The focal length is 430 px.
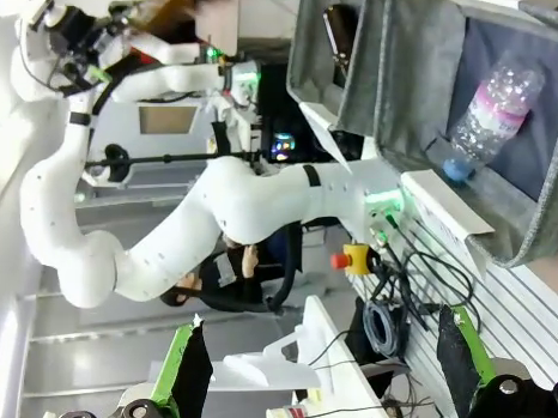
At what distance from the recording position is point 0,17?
9.348 feet

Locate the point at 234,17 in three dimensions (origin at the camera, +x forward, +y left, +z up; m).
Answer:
(1.727, 0.197, 0.810)

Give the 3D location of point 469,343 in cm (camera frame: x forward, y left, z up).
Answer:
(11.1, -5.4, -3.8)

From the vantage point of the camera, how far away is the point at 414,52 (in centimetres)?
50.4

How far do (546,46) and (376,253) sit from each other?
0.685 metres

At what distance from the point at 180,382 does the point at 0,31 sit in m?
3.914

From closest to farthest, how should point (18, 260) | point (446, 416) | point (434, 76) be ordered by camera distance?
point (434, 76)
point (446, 416)
point (18, 260)

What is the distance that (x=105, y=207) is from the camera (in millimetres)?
4551

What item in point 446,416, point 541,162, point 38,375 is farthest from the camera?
point 38,375

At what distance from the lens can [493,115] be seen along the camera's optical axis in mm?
389

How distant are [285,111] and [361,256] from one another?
105.7cm

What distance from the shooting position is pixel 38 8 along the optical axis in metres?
0.516

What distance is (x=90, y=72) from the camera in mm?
610

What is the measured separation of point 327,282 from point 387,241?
1740mm

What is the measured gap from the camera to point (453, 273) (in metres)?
0.750

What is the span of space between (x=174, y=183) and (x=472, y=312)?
4.589 m

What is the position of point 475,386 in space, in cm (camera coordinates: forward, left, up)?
(9.9, -5.1, -4.6)

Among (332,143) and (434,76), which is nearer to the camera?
(434,76)

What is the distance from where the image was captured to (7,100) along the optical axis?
3.154m

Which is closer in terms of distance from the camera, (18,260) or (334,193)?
(334,193)

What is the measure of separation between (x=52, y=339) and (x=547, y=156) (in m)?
3.627

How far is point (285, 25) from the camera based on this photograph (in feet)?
8.360

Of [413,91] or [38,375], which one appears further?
[38,375]
